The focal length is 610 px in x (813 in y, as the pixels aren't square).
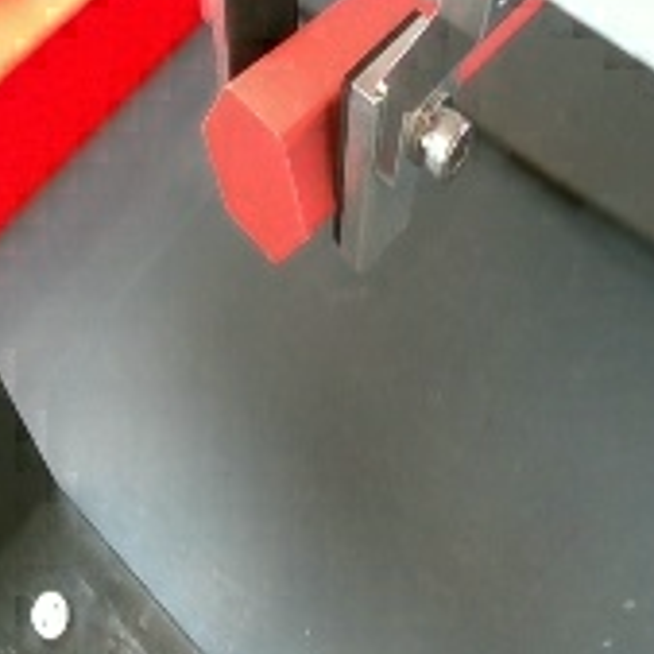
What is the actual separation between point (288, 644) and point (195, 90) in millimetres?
195

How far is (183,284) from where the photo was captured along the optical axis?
0.240 meters

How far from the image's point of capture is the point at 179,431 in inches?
8.46

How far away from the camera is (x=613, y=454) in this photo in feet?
0.739

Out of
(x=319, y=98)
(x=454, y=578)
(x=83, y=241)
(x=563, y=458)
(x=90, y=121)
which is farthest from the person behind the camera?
(x=90, y=121)

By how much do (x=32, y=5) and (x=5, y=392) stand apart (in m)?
0.137

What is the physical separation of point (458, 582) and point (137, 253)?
0.154m

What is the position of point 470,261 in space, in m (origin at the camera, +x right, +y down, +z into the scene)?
(0.059, -0.021, 0.257)

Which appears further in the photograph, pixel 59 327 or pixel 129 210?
pixel 129 210

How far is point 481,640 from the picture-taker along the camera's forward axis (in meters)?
0.195

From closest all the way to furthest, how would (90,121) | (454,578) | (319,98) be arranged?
(319,98) < (454,578) < (90,121)

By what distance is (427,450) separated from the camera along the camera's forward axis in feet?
0.722

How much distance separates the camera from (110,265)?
0.792 feet

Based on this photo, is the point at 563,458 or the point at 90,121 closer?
the point at 563,458

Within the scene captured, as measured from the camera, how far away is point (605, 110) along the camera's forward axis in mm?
259

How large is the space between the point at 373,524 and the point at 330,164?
0.112 m

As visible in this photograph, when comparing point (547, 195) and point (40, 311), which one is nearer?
point (40, 311)

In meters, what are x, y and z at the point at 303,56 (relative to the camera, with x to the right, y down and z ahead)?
(-0.005, -0.043, 0.125)

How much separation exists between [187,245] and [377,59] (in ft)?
0.509

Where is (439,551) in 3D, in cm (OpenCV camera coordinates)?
(3.7, 5.5, 20.5)

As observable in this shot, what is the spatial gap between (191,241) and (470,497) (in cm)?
13.2

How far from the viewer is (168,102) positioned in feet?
0.927

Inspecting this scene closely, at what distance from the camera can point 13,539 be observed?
0.609 feet
